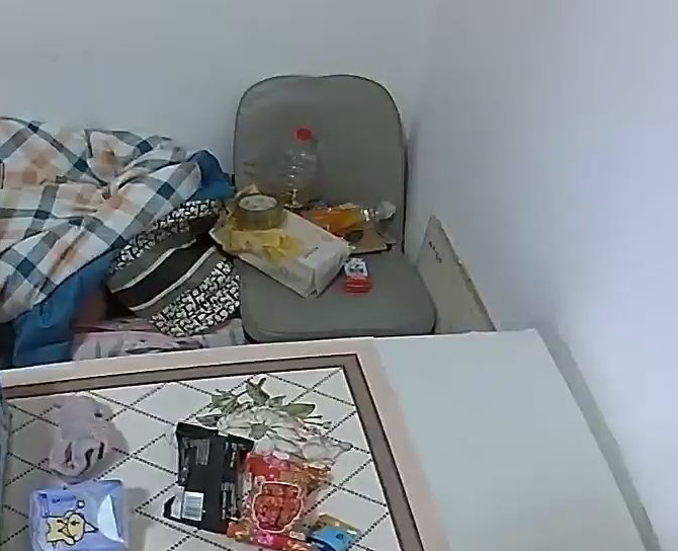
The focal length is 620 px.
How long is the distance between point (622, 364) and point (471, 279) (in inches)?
18.37

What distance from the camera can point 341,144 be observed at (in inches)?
54.35

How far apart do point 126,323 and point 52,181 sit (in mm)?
346

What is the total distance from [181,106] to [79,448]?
0.912 m

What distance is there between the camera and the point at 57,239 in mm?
1098

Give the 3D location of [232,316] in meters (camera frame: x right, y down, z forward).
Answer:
(-0.217, 0.082, 1.263)

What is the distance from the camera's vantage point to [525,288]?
100.7cm

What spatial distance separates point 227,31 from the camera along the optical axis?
1241mm

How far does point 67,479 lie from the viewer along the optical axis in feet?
1.869

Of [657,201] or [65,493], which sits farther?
[657,201]

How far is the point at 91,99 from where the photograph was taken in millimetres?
1255

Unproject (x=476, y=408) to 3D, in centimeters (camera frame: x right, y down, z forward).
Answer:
(17.0, 15.6, 74.3)

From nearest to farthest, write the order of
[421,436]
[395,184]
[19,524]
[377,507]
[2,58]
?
[19,524], [377,507], [421,436], [2,58], [395,184]

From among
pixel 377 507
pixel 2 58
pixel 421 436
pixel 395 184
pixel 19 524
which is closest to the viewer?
pixel 19 524

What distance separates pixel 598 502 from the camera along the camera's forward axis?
0.667m

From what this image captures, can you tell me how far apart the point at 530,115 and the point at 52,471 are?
2.827 feet

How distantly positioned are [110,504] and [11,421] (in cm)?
17.9

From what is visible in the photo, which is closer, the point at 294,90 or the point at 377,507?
the point at 377,507

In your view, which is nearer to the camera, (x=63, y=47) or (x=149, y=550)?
(x=149, y=550)

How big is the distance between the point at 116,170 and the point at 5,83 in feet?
1.074

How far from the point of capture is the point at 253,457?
0.607 metres

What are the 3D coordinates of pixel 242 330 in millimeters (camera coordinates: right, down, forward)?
(-196, 111, 1262)

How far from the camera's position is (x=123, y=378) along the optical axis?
0.685 metres
